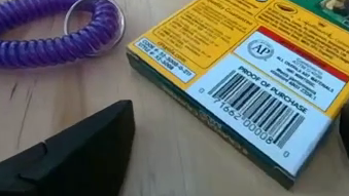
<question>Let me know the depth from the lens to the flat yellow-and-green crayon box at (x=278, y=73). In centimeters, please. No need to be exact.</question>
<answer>12</answer>
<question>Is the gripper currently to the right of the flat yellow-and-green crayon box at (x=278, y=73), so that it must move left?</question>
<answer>nope</answer>
